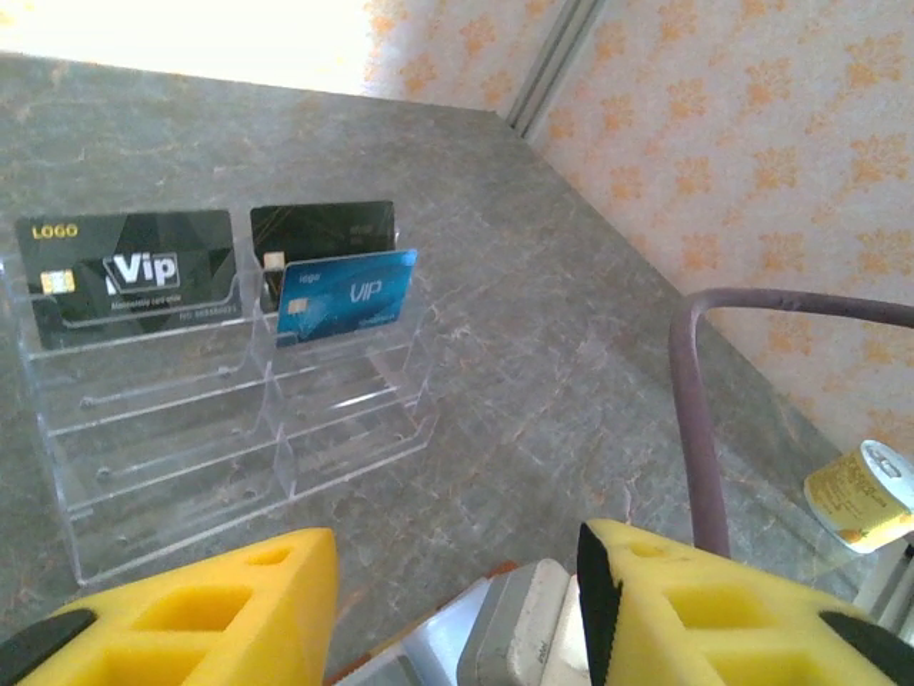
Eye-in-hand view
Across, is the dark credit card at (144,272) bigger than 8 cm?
No.
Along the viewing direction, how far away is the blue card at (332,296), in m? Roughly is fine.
0.31 m.
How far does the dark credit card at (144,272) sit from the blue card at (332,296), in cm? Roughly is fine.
10 cm.
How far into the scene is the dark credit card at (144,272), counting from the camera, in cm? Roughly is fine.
24 cm.
